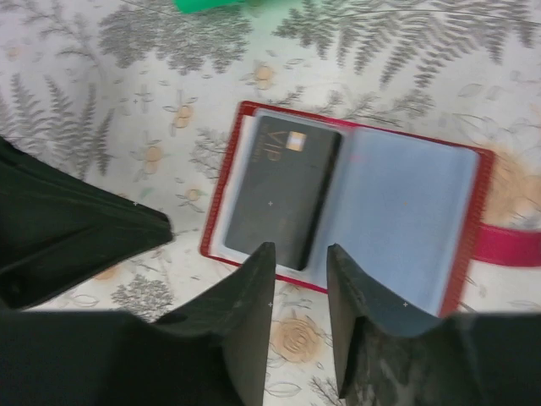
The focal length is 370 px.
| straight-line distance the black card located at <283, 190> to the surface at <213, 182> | 2 inches. |
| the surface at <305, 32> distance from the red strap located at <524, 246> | 7 inches. |
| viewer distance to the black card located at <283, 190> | 9 inches. |
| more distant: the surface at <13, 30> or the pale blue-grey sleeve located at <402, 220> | The surface at <13, 30>. |
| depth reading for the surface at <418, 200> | 8 inches. |
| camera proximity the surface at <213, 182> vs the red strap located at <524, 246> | The red strap located at <524, 246>. |
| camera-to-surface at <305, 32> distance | 9 inches. |
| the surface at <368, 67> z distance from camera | 9 inches. |
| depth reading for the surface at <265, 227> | 9 inches. |
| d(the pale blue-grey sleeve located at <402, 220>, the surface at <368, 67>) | 4 inches. |
